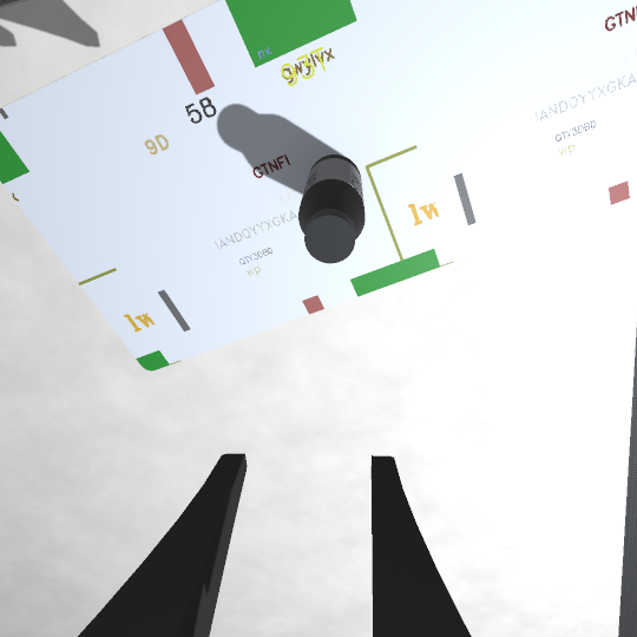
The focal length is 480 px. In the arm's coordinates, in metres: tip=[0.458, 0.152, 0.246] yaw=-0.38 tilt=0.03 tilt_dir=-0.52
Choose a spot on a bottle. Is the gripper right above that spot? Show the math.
Bottle: at (332, 209)
Spot straight below the gripper: (327, 254)
Gap right in the picture ≈ 0.002 m
Gap up in the picture ≈ 0.024 m
Picture right, in the arm's axes = (cos(yaw), sin(yaw)) = (cos(-0.38), sin(-0.38)) = (0.929, -0.371)
Picture up, in the arm's axes = (-sin(yaw), cos(yaw)) = (0.371, 0.929)
Move = gap right × picture right + gap up × picture up = 0.002 × (0.929, -0.371) + 0.024 × (0.371, 0.929) = (0.011, 0.022) m
New position = tip + move = (0.458, 0.152) + (0.011, 0.022) = (0.469, 0.174) m
Distance to move = √(0.011² + 0.022²) = 0.025 m
Lined up (within 0.02 m)? 0.025 ≥ 0.02, so no
